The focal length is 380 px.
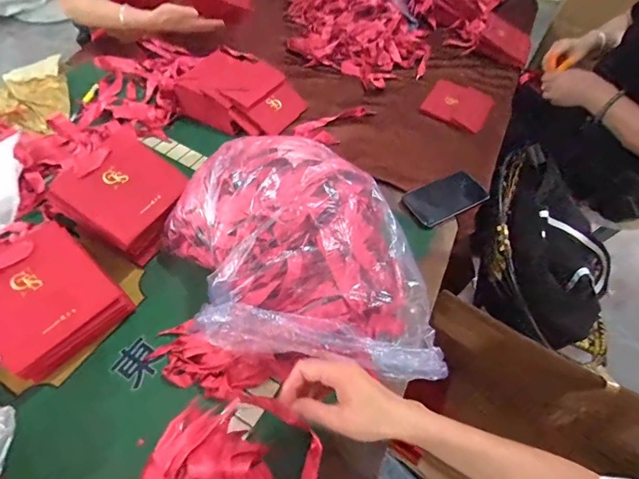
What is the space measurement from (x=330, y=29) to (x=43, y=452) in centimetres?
98.0

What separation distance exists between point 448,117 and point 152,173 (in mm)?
621

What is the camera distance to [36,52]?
176.8 centimetres

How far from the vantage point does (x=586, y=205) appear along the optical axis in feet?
3.02

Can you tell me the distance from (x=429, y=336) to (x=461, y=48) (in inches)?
32.57

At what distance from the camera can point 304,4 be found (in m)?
1.01

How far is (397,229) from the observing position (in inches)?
20.87

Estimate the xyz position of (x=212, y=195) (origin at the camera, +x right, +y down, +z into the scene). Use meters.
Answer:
(-0.144, -0.059, 0.515)

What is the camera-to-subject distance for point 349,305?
0.52 meters

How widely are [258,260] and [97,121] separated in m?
0.51

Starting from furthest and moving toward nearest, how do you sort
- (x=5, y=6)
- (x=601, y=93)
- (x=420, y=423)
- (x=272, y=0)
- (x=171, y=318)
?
(x=5, y=6) > (x=272, y=0) > (x=601, y=93) > (x=171, y=318) > (x=420, y=423)

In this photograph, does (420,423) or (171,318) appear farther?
(171,318)

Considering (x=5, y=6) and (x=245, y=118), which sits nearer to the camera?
(x=245, y=118)

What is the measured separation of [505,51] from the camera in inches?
37.05

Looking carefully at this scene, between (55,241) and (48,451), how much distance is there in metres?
0.26

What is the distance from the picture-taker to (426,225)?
0.66 m

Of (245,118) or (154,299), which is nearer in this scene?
(154,299)

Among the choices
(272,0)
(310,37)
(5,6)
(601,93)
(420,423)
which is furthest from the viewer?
(5,6)

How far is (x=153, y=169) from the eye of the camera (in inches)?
23.59

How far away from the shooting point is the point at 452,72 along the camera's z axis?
91.2 cm

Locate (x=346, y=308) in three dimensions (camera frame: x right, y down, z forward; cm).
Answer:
(3.7, 9.4, 52.0)

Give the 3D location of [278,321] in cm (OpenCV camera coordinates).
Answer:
(-5.0, 10.1, 46.6)

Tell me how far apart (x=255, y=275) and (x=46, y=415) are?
32.7cm
